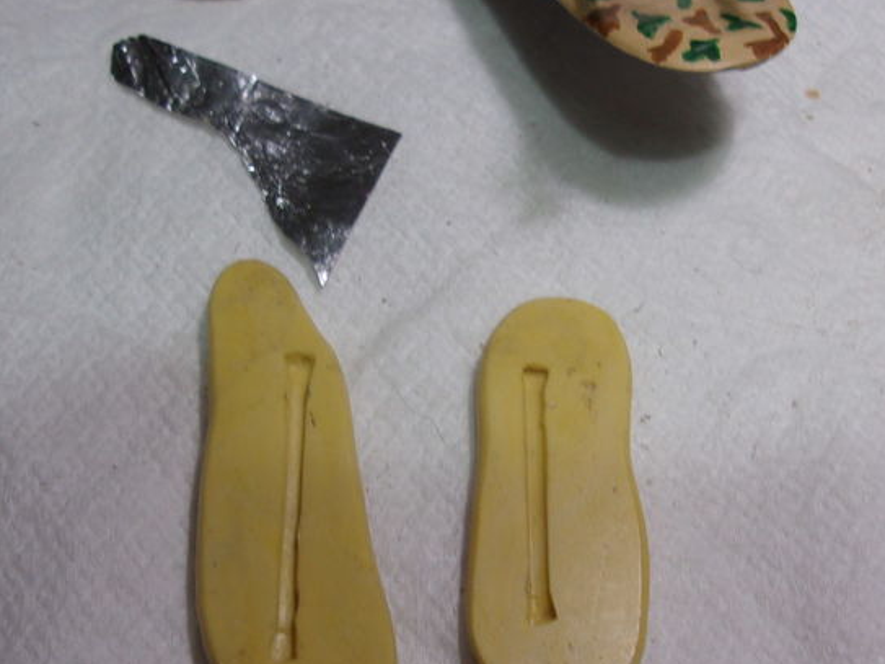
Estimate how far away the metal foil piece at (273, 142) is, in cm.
17.7
